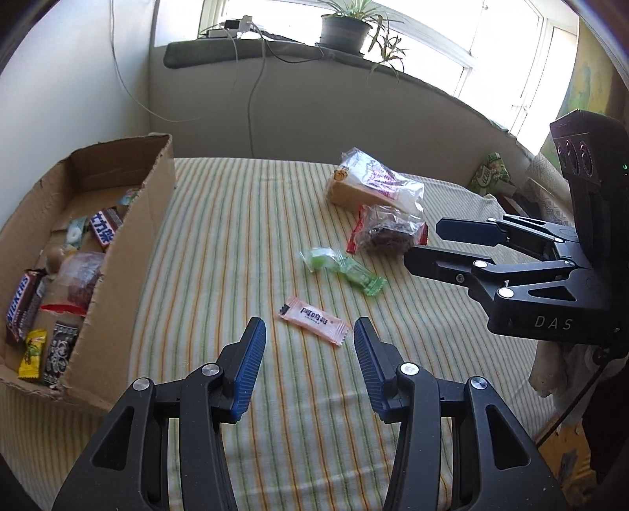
Query: Now find how far the cardboard box at (x=117, y=250) is from the dark cake packet at (x=387, y=232). Measure in cm. Round it. Tell me briefly.
Result: About 22 cm apart.
Query: For my depth test, please say which of the green wrapper at (x=361, y=276) and the pink wrapper at (x=315, y=321) is the farther object. Tell me briefly.
Result: The farther one is the green wrapper.
Query: How long would a straight line from the green snack bag at (x=491, y=175) to the bagged bread slice at (x=372, y=184) be? Measure in cm. Round it. Tell me briefly.
Result: Close to 85 cm.
Query: the depth at the dark cake packet at (x=387, y=232)? Measure in cm. Round it. Answer in a sentence.
Result: The camera is 22 cm from the dark cake packet at (x=387, y=232).
Query: camera-to-spot at (x=317, y=79) minus camera-to-spot at (x=273, y=329)? Measure in cm. Round it. Tell me briefly.
Result: About 33 cm.
Query: Camera distance of the round green candy at (x=320, y=260)? Measure in cm. Round it. Tell me briefly.
Result: 20 cm.
Query: What distance separates the cardboard box at (x=117, y=250) from the camera? Measure in cm. Round it. Tell me briefly.
Result: Its depth is about 11 cm.
Query: Is distance camera to the spot at (x=407, y=381) smaller than 4 cm? Return a boolean.
Result: false
